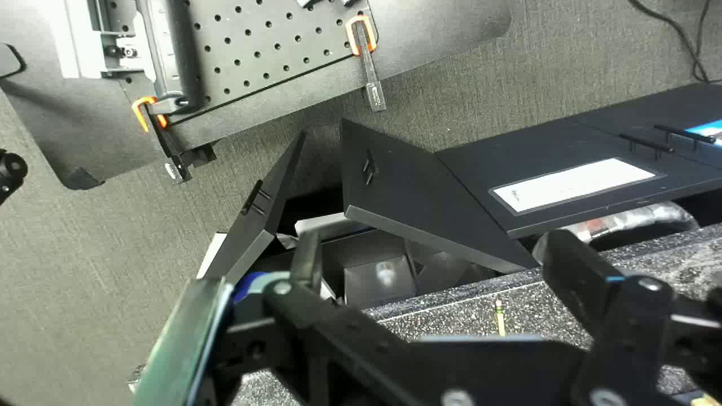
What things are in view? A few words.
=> Table, perforated plate, clamps, dark cabinets, carpet, gripper
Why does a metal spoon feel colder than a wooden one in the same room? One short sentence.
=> Metal conducts heat away from your hand faster than wood does.
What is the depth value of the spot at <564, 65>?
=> 127.3 centimeters.
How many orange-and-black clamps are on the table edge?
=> There are two orange-and-black clamps on the table edge.
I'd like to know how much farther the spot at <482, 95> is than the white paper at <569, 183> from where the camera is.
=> 47.5 centimeters.
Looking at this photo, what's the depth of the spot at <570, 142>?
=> 107.3 centimeters.
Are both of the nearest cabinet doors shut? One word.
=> No
